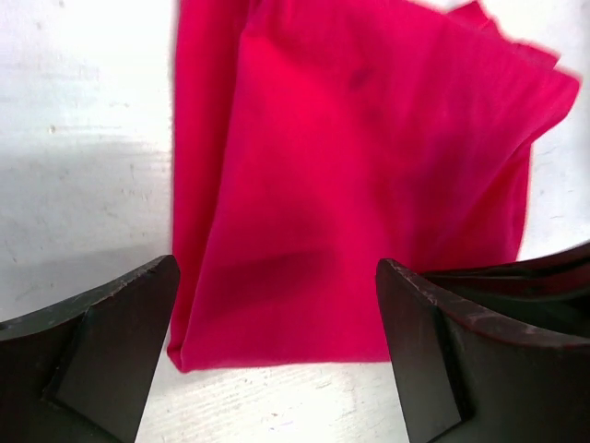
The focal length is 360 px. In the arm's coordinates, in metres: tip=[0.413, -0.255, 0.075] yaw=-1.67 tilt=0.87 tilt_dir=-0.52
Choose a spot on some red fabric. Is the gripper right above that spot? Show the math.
Red fabric: pixel (353, 133)
Where the gripper would land: (246, 250)
Offset right in the image ~ 0.058 m
Offset up in the image ~ 0.060 m
Image right, in the arm's axes = (cos(yaw), sin(yaw)) = (cos(-1.67), sin(-1.67)) = (-0.099, -0.995)
Image up, in the arm's axes = (-sin(yaw), cos(yaw)) = (0.995, -0.099)
Move = offset right * image right + offset up * image up = 0.058 * (-0.099, -0.995) + 0.060 * (0.995, -0.099) = (0.054, -0.064) m
Target = tip + move = (0.413, -0.255) + (0.054, -0.064) = (0.467, -0.319) m
Distance to move = sqrt(0.054**2 + (-0.064)**2) = 0.084 m
Lined up (within 0.02 m)? 0.084 >= 0.02, so no
